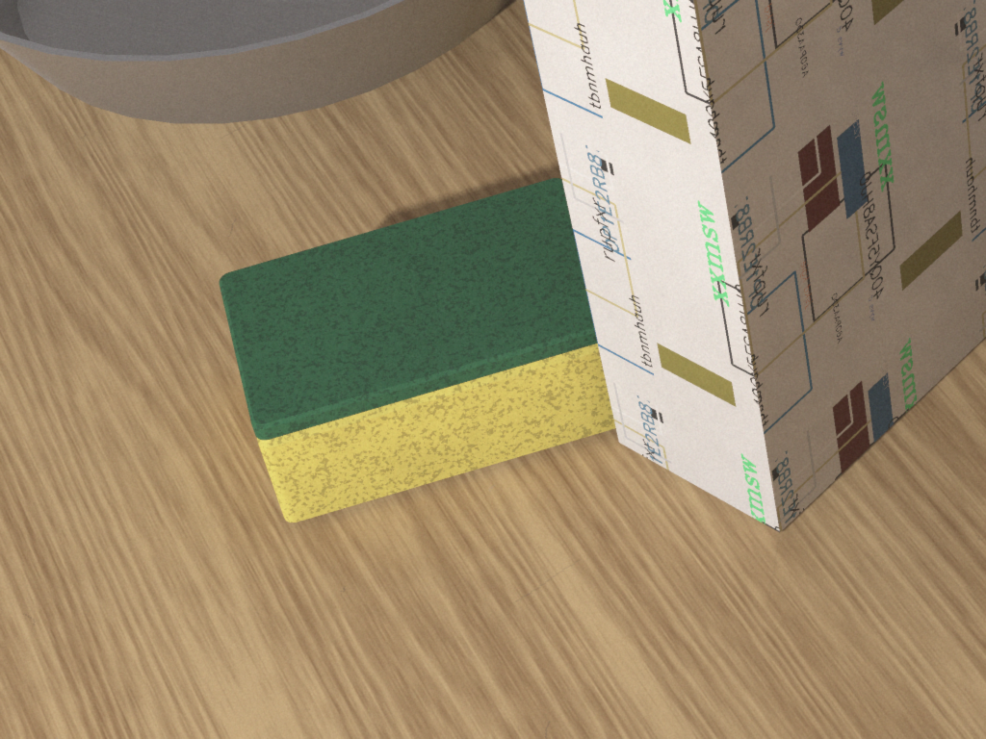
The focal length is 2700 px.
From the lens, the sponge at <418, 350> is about 72.1 centimetres away.
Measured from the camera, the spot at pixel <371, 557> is 72.5 centimetres away.
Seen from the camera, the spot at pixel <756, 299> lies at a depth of 65.1 centimetres.
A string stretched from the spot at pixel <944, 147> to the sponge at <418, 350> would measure 14.8 centimetres.
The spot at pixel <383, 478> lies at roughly 73.3 centimetres from the camera.
